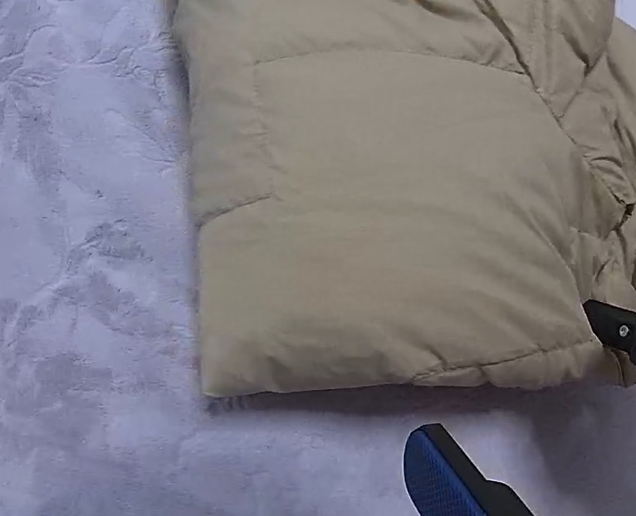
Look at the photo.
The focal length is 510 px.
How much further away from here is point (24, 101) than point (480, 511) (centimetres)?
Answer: 18.4
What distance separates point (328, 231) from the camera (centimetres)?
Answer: 17.8
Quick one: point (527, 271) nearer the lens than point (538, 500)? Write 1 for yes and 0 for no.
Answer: 1
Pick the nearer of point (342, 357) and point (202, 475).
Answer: point (342, 357)
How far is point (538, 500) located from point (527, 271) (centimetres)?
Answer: 15.0
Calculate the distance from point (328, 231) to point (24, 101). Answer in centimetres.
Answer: 21.7
